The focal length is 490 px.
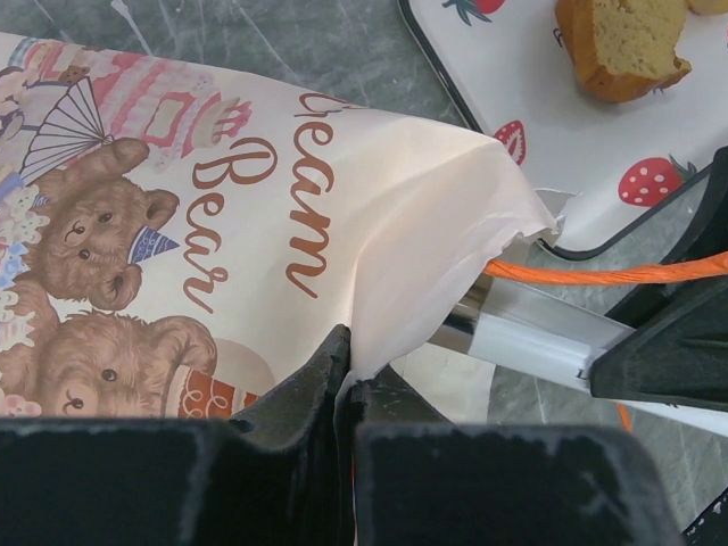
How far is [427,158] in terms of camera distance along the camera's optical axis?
0.530 feet

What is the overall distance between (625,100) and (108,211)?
382 mm

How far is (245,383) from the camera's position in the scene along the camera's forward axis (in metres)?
0.17

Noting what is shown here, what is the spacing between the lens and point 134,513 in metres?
0.03

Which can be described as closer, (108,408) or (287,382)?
(287,382)

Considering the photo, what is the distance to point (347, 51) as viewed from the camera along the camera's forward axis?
1.178 feet

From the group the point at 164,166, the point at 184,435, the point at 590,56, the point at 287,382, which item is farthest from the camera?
the point at 590,56

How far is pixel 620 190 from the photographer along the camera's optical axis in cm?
40.2

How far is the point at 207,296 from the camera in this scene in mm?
182

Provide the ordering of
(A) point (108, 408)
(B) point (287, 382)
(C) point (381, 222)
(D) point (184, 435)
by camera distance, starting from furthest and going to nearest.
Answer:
(A) point (108, 408)
(C) point (381, 222)
(B) point (287, 382)
(D) point (184, 435)

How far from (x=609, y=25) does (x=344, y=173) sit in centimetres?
30.5

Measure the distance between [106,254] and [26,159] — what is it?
78 mm

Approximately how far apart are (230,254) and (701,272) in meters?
0.17

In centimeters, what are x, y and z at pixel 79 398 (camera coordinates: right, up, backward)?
(-10.9, -4.8, -18.9)

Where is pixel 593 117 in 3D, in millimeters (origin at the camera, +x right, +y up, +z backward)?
(191, 129, -403)

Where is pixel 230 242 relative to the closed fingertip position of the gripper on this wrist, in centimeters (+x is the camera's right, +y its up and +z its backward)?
(-4.7, 3.0, -3.3)

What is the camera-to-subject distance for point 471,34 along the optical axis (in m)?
0.38

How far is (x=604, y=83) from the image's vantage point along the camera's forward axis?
0.37 metres

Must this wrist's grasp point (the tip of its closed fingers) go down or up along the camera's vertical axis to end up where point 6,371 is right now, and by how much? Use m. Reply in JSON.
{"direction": "down", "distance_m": 0.022}

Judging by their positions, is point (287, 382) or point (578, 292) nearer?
point (287, 382)

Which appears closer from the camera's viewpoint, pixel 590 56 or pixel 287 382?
pixel 287 382

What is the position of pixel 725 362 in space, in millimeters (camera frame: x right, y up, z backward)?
(130, -32, -171)

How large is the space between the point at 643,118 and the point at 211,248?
398mm

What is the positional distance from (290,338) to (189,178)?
80 millimetres

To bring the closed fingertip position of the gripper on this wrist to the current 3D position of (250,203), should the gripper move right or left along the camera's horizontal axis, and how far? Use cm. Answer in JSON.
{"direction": "left", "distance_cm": 3.9}

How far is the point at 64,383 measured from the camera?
0.19 metres

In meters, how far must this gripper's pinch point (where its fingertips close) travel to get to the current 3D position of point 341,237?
0.04
